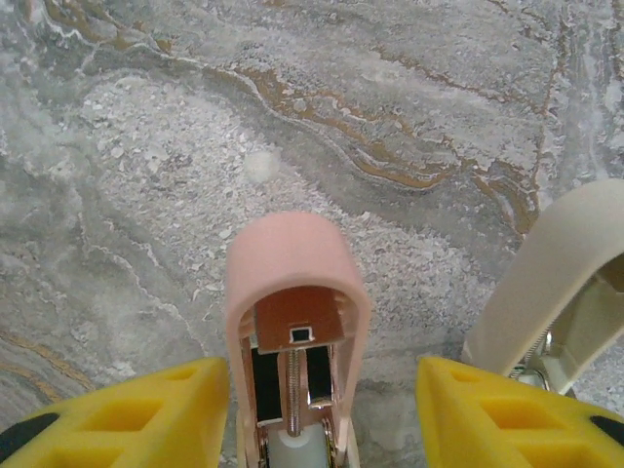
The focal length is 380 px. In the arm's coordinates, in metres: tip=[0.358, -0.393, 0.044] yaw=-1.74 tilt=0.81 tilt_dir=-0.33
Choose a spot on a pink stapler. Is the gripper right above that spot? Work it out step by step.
Pink stapler: pixel (292, 263)
Spot straight below the gripper: (322, 378)
Error right in the image ≈ -0.012 m
Error up in the image ≈ 0.015 m
Image right, in the arm's axes = (cos(yaw), sin(yaw)) = (cos(-1.74), sin(-1.74)) = (-0.168, -0.986)
Image up, in the arm's axes = (-sin(yaw), cos(yaw)) = (0.986, -0.168)
Move = error right × image right + error up × image up = -0.012 × (-0.168, -0.986) + 0.015 × (0.986, -0.168) = (0.017, 0.009) m
Goal = tip + move = (0.358, -0.393) + (0.017, 0.009) = (0.375, -0.384) m
Length of the move = √(0.017² + 0.009²) = 0.019 m
Lined up (within 0.02 m)? 0.019 < 0.02, so yes
